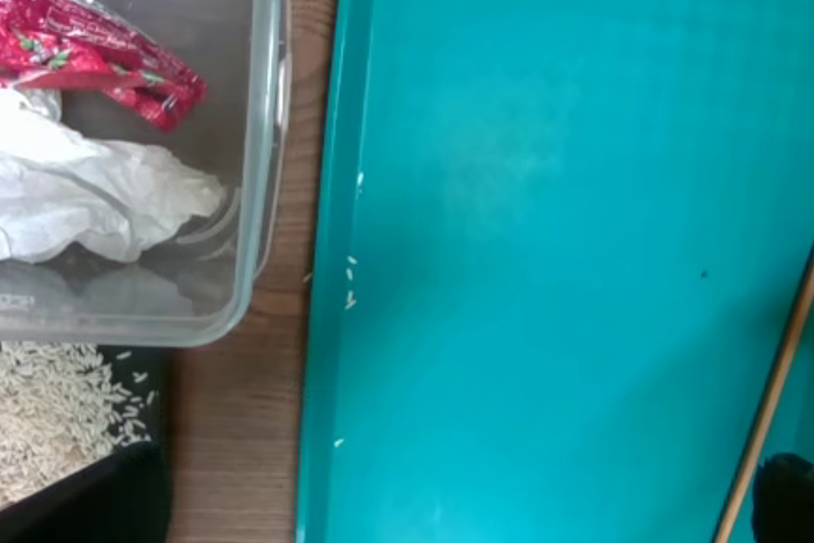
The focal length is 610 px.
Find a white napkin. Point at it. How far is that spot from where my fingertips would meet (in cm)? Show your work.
Where the fingertips would meet: at (459, 477), depth ≈ 9.5 cm
White napkin: at (40, 183), depth ≈ 24.4 cm
Ahead = object depth - fingertip depth = 24.4 - 9.5 = 14.9 cm
Right of the fingertips ≈ -17.0 cm
Down from the fingertips ≈ -6.5 cm
Straight-line distance = sqrt(ahead^2 + right^2 + down^2) = sqrt(14.9^2 + (-17.0)^2 + (-6.5)^2) = 23.5 cm
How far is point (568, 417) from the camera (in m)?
0.34
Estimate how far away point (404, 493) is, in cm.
33.1
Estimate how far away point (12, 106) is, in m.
0.23
